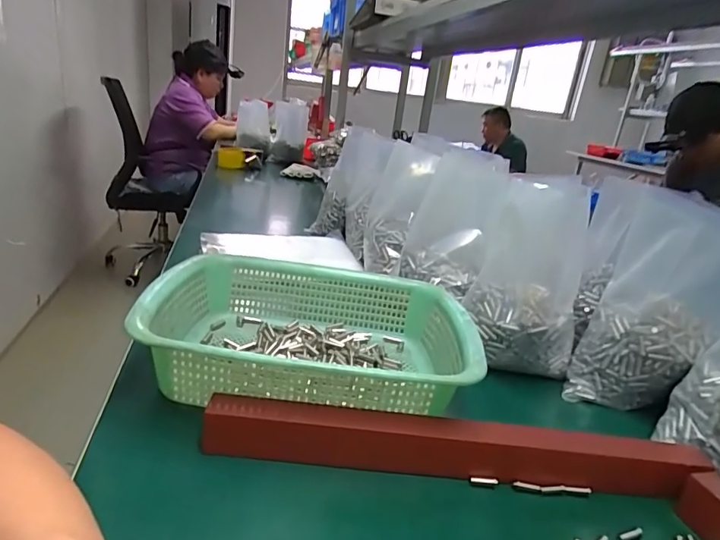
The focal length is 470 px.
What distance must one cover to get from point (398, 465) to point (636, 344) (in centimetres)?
28.2

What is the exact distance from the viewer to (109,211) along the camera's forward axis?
2.17 meters

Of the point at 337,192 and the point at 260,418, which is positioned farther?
the point at 337,192

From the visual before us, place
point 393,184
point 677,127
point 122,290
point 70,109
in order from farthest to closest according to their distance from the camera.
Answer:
point 122,290, point 70,109, point 677,127, point 393,184

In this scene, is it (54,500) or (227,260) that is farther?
(227,260)

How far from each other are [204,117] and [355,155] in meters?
1.60

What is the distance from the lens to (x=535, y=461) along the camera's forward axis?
0.37 meters

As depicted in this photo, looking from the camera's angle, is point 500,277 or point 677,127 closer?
point 500,277

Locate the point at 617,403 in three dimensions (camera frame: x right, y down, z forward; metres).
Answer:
(0.274, 0.142, 0.498)

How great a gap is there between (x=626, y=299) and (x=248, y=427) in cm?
40.7

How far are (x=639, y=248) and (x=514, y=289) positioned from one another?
0.14 meters

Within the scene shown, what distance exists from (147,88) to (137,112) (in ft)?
1.01

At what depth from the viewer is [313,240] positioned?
860 millimetres

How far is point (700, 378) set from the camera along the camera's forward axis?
0.42m

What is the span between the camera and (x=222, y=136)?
83.58 inches

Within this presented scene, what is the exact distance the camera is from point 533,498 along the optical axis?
363mm

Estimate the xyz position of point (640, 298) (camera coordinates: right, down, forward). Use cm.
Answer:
(28.7, 2.9, 47.8)

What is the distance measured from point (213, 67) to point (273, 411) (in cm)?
222.6

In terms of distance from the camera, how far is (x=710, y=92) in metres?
1.20

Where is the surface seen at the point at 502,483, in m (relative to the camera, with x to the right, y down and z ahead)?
(0.112, 0.169, 0.369)

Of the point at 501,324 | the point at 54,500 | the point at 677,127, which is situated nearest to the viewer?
the point at 54,500

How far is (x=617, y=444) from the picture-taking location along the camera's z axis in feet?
1.25

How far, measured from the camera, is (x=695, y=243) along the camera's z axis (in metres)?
0.42
